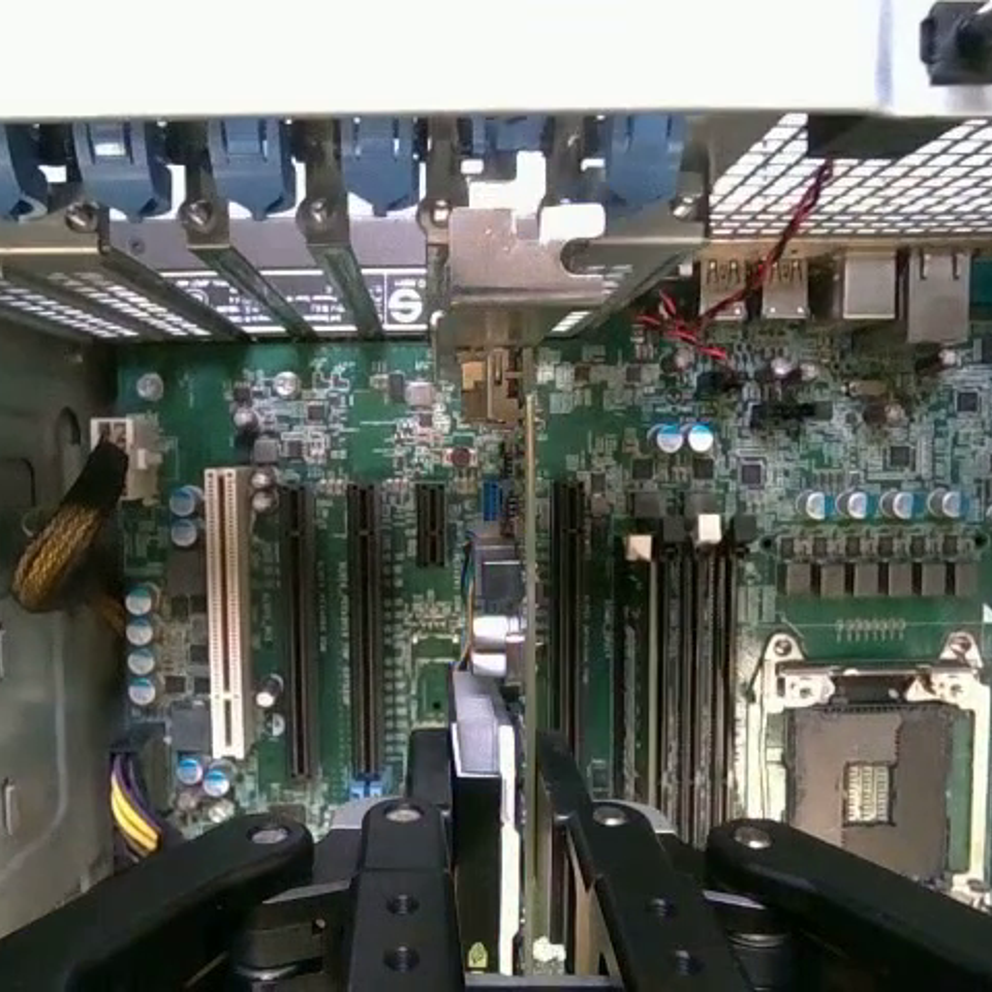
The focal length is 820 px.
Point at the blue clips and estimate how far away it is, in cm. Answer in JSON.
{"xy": [116, 166], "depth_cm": 12.3}
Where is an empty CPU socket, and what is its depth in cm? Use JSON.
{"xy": [860, 776], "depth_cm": 25.2}
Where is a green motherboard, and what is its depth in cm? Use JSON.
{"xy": [759, 455], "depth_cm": 24.7}
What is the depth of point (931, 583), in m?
0.24
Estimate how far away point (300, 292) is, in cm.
18.0
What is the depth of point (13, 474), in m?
0.20
